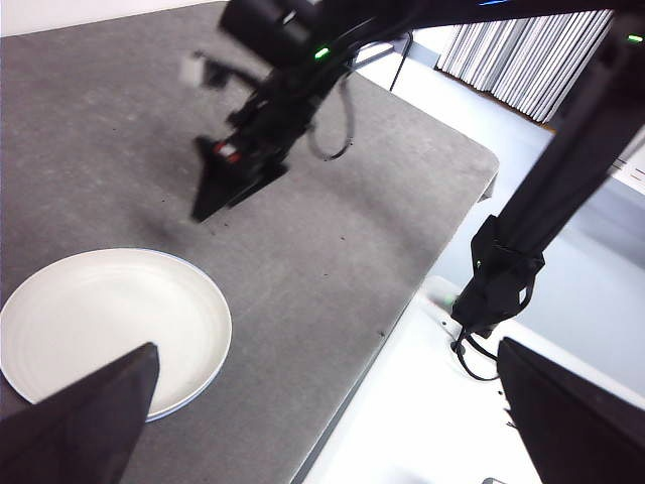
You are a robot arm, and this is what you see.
How far is the white plate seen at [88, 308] beyond where the jaws currently end, along the gripper axis?
Answer: 31.2 cm
The white plate sits on which side of the fingers, left or right?
Answer: left
